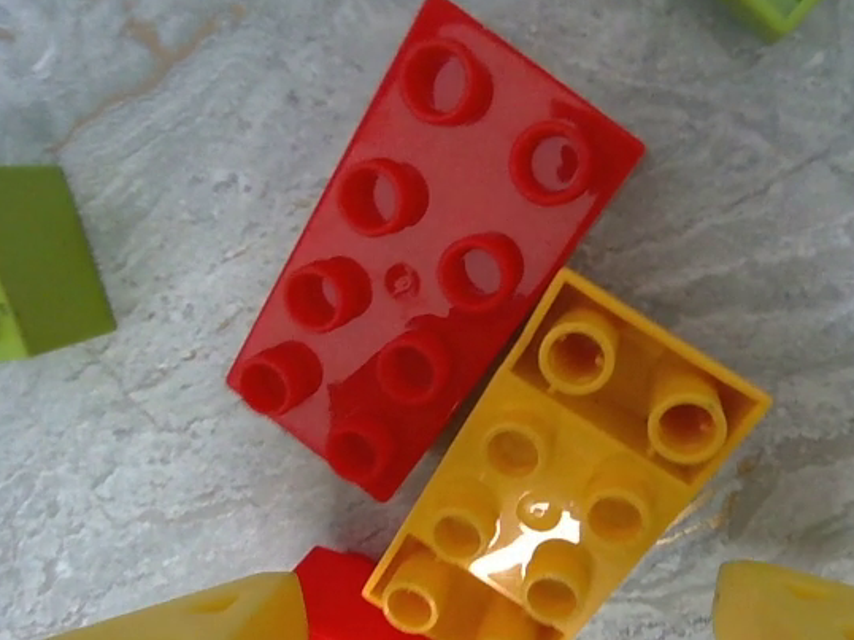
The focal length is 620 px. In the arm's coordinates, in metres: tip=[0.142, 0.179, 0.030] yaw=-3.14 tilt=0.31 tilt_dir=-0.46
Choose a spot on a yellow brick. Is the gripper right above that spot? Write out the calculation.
Yellow brick: pixel (567, 478)
Where the gripper would land: (509, 595)
Offset right in the image ≈ 0.008 m
Offset up in the image ≈ 0.021 m
Image right, in the arm's axes = (cos(yaw), sin(yaw)) = (cos(-3.14), sin(-3.14)) = (-1.000, -0.002)
Image up, in the arm's axes = (-sin(yaw), cos(yaw)) = (0.002, -1.000)
Move = offset right × image right + offset up × image up = 0.008 × (-1.000, -0.002) + 0.021 × (0.002, -1.000) = (-0.008, -0.021) m
Goal = tip + move = (0.142, 0.179) + (-0.008, -0.021) = (0.134, 0.158) m
Distance to move = √((-0.008)² + (-0.021)²) = 0.022 m
Lined up (within 0.02 m)? 0.022 ≥ 0.02, so no
